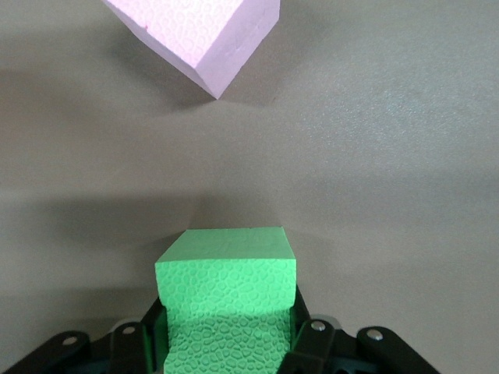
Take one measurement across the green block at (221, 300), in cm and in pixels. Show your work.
Real span ≈ 5.6 cm
Edge pixels: (161, 300), (293, 300)
Span in pixels = 293 − 161 = 132 px
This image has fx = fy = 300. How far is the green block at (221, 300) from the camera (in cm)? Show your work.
Distance = focal length × real span ÷ span in pixels = 300 × 5.6 ÷ 132 = 12.7 cm
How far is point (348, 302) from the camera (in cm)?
18.9
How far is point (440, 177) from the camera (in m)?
0.182
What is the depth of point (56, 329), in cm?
19.6
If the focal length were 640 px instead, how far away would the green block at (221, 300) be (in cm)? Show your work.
Distance = focal length × real span ÷ span in pixels = 640 × 5.6 ÷ 132 = 27.2 cm
